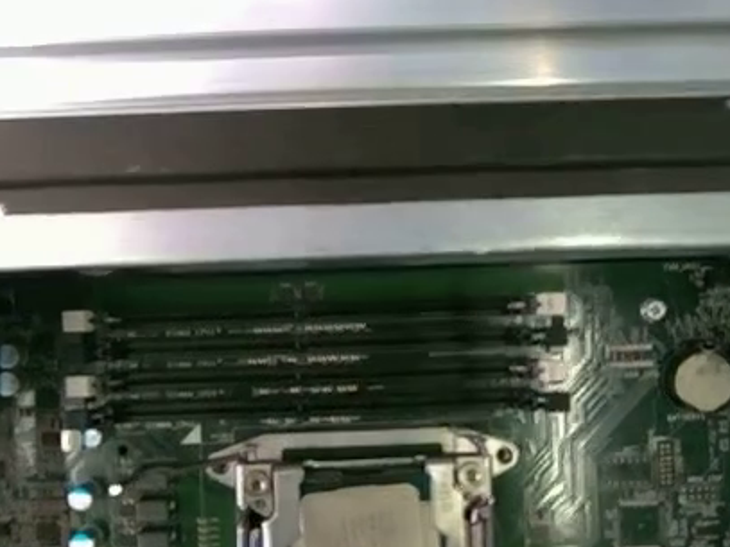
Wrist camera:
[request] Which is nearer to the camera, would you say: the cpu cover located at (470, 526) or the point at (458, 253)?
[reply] The point at (458, 253) is nearer.
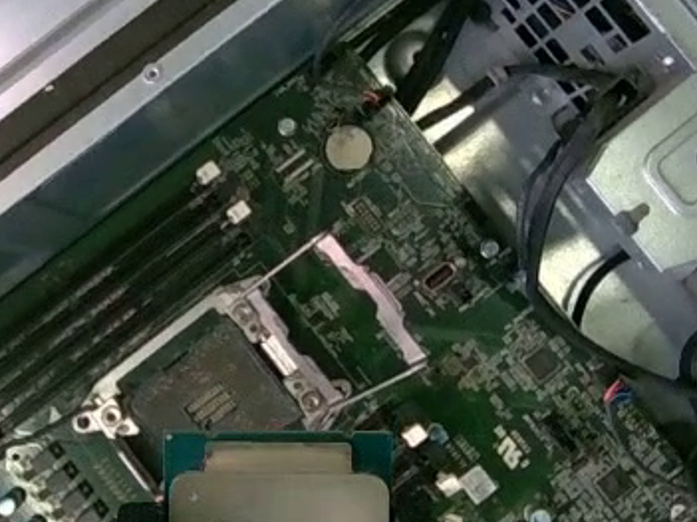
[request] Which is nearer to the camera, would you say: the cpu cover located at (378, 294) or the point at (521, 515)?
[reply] The cpu cover located at (378, 294) is nearer.
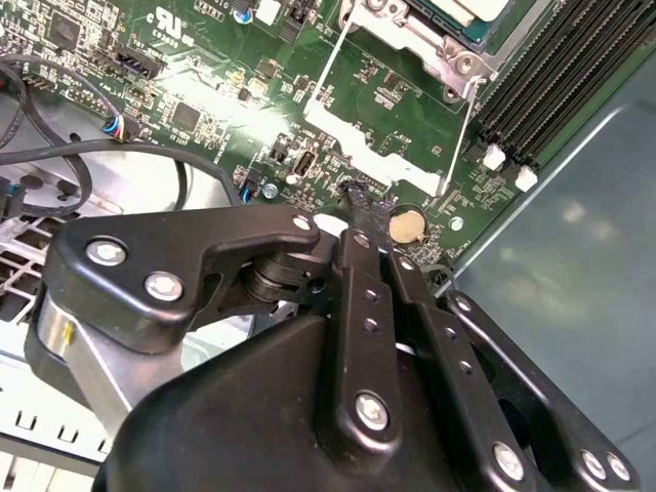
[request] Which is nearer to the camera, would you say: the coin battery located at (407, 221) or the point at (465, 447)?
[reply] The point at (465, 447) is nearer.
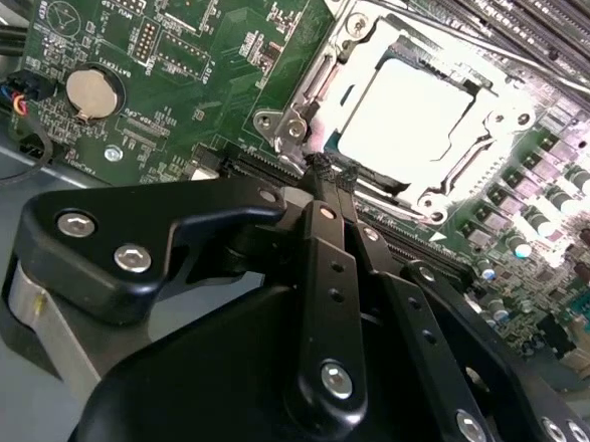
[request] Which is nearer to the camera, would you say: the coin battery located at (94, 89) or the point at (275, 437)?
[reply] The point at (275, 437) is nearer.
